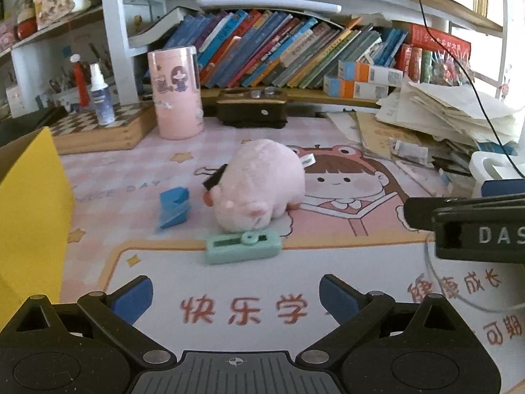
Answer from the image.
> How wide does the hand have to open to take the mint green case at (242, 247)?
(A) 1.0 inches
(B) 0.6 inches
A
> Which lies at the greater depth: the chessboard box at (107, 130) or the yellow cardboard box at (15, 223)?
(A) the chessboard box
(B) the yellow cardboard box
A
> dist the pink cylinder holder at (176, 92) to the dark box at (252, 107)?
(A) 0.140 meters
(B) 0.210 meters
A
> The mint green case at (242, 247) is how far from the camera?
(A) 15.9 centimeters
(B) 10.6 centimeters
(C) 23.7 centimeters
C
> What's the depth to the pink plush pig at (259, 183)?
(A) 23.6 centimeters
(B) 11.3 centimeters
A
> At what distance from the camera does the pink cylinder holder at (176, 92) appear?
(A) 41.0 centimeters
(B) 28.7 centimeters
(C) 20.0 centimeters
A
